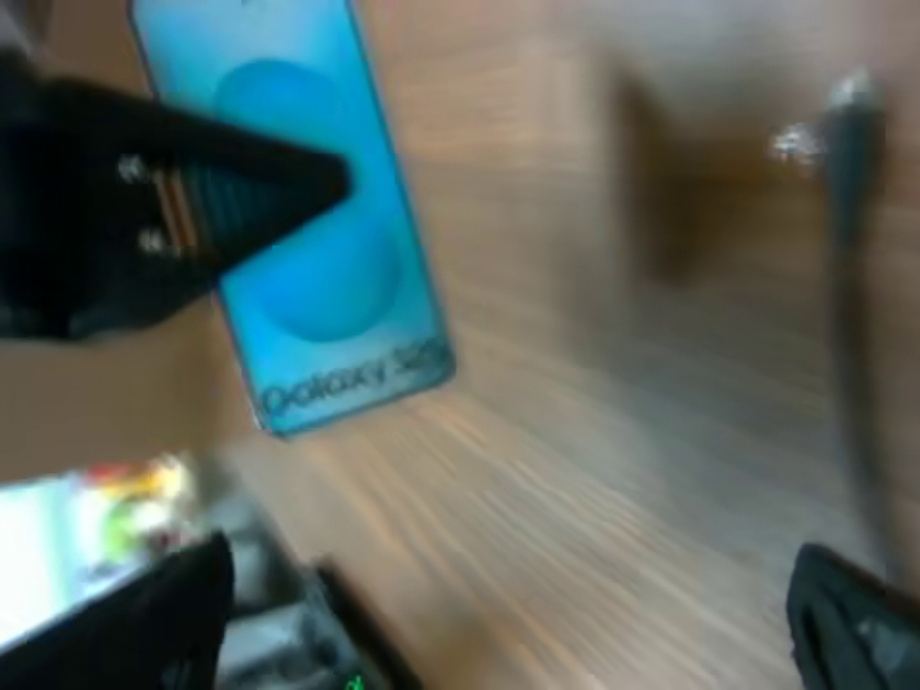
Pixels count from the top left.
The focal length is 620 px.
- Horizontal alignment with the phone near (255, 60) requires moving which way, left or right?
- left
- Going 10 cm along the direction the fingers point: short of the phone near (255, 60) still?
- yes
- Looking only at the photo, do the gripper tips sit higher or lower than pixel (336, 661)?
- higher
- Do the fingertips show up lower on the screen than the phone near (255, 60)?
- yes
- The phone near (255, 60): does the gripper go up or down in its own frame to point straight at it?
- up
